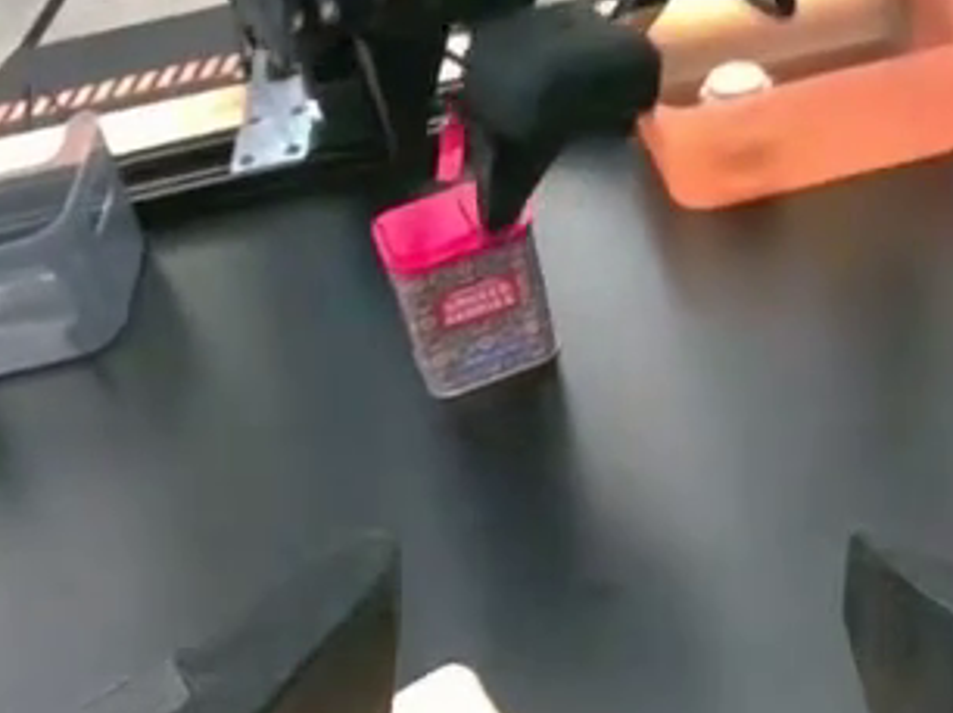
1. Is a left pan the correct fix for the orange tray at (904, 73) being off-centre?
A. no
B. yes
A
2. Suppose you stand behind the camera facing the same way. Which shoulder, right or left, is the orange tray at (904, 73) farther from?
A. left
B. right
A
